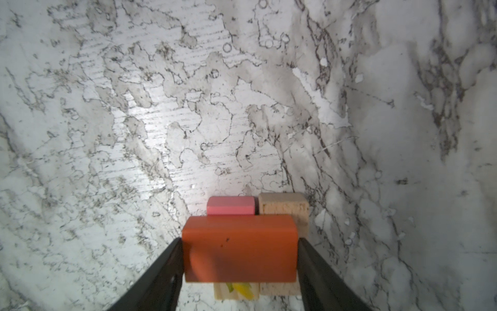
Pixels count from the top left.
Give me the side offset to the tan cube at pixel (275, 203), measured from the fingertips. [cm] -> Right by 2.1 cm.
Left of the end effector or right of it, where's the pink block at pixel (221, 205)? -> Left.
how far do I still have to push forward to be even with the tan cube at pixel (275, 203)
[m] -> 0.016 m.
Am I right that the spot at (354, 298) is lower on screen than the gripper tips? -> Yes.
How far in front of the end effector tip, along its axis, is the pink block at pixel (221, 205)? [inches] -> 0.7 in.
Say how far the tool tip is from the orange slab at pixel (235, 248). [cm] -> 0.5 cm.
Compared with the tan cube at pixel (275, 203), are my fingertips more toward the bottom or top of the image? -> Bottom.
